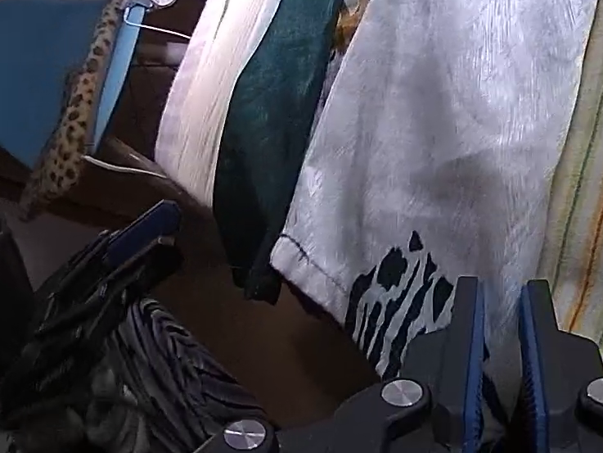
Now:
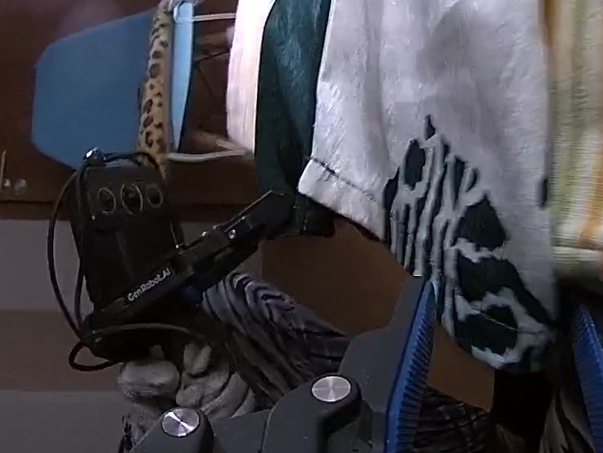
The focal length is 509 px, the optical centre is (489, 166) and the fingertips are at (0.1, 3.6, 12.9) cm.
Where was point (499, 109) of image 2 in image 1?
[501, 256]
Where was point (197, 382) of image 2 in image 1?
[101, 409]
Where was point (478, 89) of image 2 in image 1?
[481, 233]
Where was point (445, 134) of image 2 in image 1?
[433, 255]
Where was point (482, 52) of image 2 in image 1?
[495, 207]
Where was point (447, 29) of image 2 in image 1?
[459, 172]
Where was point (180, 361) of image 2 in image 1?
[88, 384]
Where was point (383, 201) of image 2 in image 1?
[350, 291]
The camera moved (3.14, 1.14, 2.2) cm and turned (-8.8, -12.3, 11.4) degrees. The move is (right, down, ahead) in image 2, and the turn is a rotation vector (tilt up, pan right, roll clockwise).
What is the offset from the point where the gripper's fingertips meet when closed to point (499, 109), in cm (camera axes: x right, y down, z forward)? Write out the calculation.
Match in image 1: (501, 256)
Lens distortion: small
Without the rotation = (501, 256) rotated by (8.8, 12.3, -11.4) degrees = (621, 163)
Shift in x = 621 - 499 = 122 px
Pixels from centre = 621 - 489 = 132 px
Depth = (focal length * move right - pixels from centre * move ahead) / shift = (509 * 3.14 - 132 * 2.2) / 122 = (1598.26 - 290.4) / 122 = 1307.86 / 122 = 10.7 cm
Right of the camera = (x - centre x) * depth / focal length = (499 - 489) * 10.7 / 509 = 0.2 cm
Down from the camera = (y - centre y) * depth / focal length = (109 - 166) * 10.7 / 509 = -1.2 cm
From the fingertips = (right, down, depth) - fingertips = (0.2, -1.2, 10.7) - (0.1, 3.6, 12.9) = (0.1, -4.8, -2.2) cm
Would closing now pinch that exact spot? no
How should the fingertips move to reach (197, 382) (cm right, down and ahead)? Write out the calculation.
Match in image 1: (101, 409)
Lens distortion: too large to triangulate
Depth by eye ~ 26.4 cm
Right of the camera ~ -18.6 cm
Down from the camera ~ 13.8 cm
From the fingertips = (right, down, depth) - fingertips = (-18.6, 13.8, 26.4) - (0.1, 3.6, 12.9) = (-18.7, 10.2, 13.5) cm
Would closing now pinch that exact spot? no
